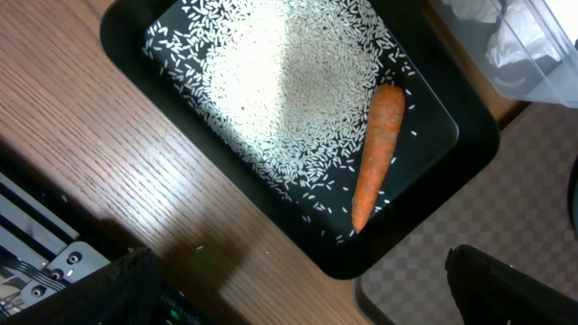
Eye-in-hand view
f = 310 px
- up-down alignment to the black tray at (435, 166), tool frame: down 6.7 cm
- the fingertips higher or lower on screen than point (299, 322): higher
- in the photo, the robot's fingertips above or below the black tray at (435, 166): below
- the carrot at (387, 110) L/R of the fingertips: right
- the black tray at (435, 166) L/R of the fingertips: right
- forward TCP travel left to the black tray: 18.6 cm
